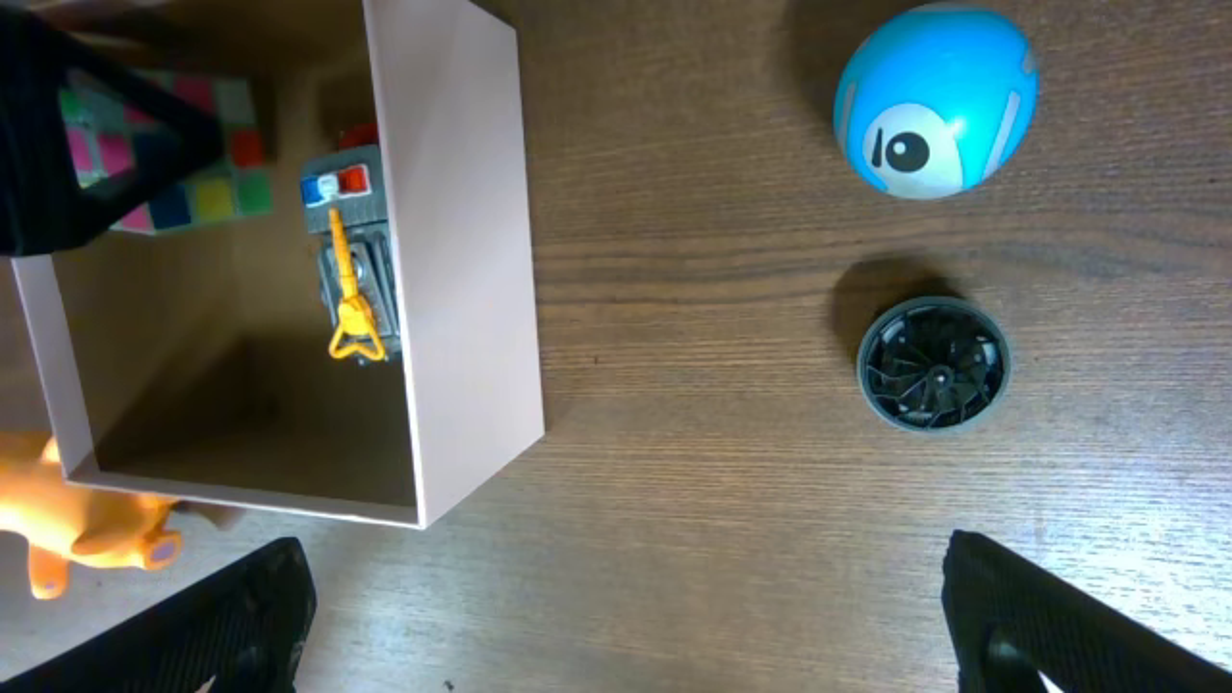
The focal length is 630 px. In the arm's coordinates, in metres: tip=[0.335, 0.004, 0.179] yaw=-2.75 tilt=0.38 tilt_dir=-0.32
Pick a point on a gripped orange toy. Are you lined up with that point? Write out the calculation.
Gripped orange toy: at (91, 528)
Spot straight below the gripper: (738, 348)
Offset right in the image ~ -0.345 m
Offset up in the image ~ -0.114 m
Image right, in the arm's axes = (cos(yaw), sin(yaw)) = (cos(-2.75), sin(-2.75)) = (-0.924, -0.382)
Image up, in the arm's axes = (-sin(yaw), cos(yaw)) = (0.382, -0.924)
Move = offset right * image right + offset up * image up = -0.345 * (-0.924, -0.382) + (-0.114) * (0.382, -0.924) = (0.275, 0.237) m
Target = tip + move = (0.335, 0.004) + (0.275, 0.237) = (0.610, 0.241) m
Distance to move = sqrt(0.275**2 + 0.237**2) = 0.363 m
Lined up (within 0.02 m)? 0.363 >= 0.02, so no
